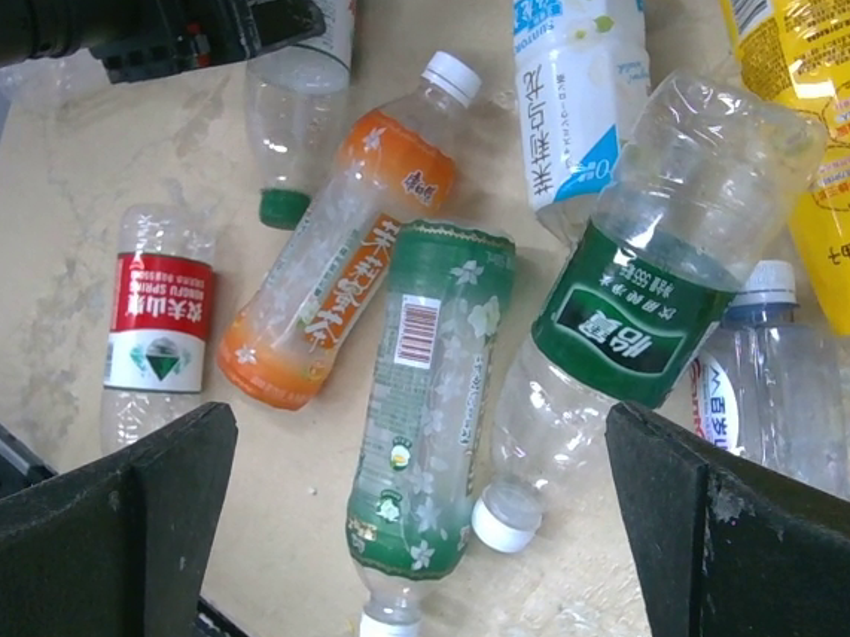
[request] If I add a logo on one half, which half keeps it off the yellow bottle at pixel 841,51, left or right?
1. left 2. right
[reply] 1
[request] Which horizontal direction in the image must a gripper holding the orange bottle at pixel 389,188 go to deliver it to the yellow bottle at pixel 841,51, left or right?
1. right 2. left
[reply] 1
[request] If a scanner read this picture from top to bottom, which of the orange bottle at pixel 389,188 or the green flowered bottle at pixel 407,527 would get scanned last?
1. the green flowered bottle 2. the orange bottle
[reply] 1
